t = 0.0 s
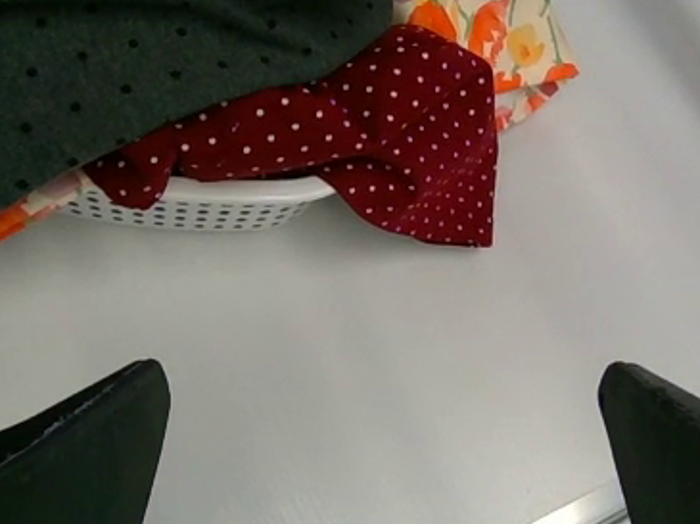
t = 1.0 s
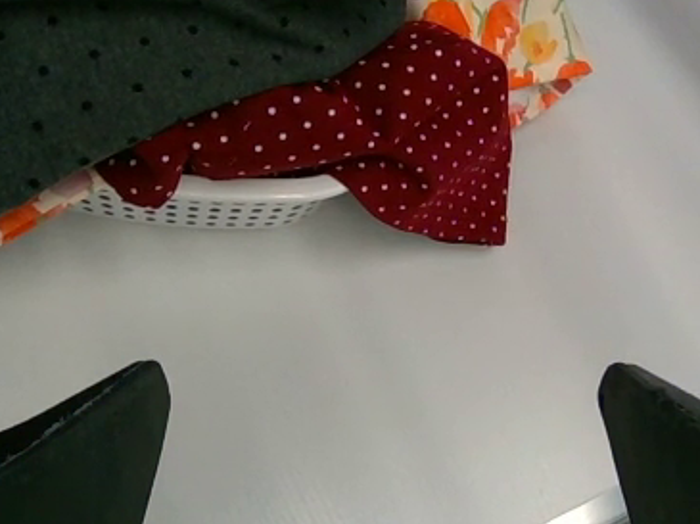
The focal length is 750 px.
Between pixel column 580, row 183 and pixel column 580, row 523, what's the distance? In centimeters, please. Close to 24.1 cm.
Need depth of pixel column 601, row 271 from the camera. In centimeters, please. Roughly 50.7 cm.
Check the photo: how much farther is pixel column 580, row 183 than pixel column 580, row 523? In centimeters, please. It's 11.3 cm farther away.
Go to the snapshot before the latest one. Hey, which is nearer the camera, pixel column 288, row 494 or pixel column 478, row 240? Pixel column 288, row 494 is nearer the lens.
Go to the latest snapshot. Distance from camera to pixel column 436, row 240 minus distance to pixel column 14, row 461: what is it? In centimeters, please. It's 38.9 cm deeper.
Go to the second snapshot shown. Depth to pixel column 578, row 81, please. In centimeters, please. Roughly 58.4 cm from the viewpoint.
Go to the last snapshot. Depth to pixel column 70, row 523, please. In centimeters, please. Maybe 10.5 cm.
